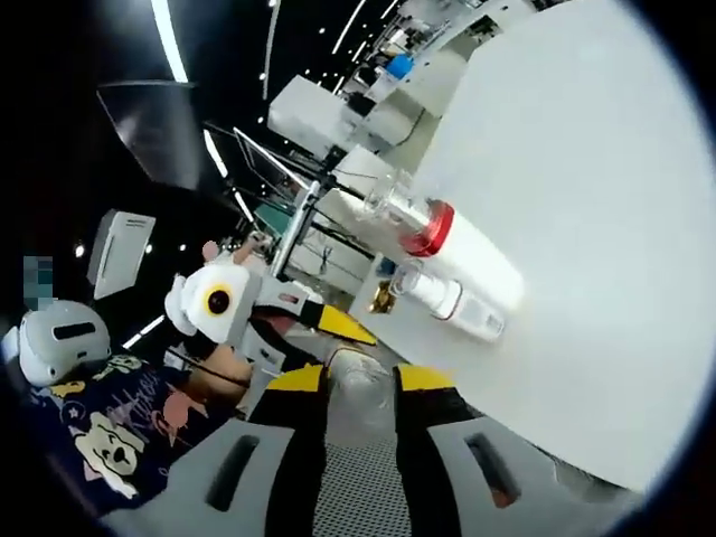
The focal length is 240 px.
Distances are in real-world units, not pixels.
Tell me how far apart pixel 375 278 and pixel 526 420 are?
0.37m

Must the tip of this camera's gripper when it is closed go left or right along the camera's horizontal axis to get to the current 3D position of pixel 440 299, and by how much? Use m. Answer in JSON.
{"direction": "right", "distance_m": 0.041}

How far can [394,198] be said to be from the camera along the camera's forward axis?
13.0 centimetres

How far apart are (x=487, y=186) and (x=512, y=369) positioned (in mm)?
249

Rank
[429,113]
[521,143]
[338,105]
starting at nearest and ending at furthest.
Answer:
[521,143] < [429,113] < [338,105]

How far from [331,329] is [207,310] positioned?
0.357 feet

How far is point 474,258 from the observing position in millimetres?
146

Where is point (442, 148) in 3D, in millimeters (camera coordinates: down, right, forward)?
(-267, 189, 474)

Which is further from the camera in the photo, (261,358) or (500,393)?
(261,358)

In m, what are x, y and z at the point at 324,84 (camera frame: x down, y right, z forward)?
(-4.109, -0.801, 4.208)

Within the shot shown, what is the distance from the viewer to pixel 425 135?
8.977 ft

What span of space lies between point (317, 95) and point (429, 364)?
474.8cm

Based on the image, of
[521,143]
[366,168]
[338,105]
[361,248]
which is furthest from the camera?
[338,105]

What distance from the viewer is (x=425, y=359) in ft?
0.83

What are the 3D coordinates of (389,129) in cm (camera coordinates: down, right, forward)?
(-211.3, 46.4, 324.5)

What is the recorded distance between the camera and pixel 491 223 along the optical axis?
10.14 inches

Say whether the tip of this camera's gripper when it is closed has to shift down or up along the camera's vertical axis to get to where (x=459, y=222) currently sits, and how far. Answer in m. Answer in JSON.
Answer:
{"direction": "up", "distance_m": 0.082}

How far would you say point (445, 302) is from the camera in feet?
0.49

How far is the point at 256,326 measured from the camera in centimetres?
21.4

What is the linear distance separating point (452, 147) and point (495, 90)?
20.0cm

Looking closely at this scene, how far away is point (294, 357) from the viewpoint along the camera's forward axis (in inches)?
7.15

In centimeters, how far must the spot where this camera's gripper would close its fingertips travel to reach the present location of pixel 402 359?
18.5

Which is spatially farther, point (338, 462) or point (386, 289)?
point (386, 289)

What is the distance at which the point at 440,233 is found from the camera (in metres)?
0.13

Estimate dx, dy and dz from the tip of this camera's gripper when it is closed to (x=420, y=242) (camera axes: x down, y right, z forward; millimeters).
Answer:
(-69, 26, 14)

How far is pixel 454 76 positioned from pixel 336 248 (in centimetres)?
226.5

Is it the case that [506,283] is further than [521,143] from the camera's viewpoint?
No
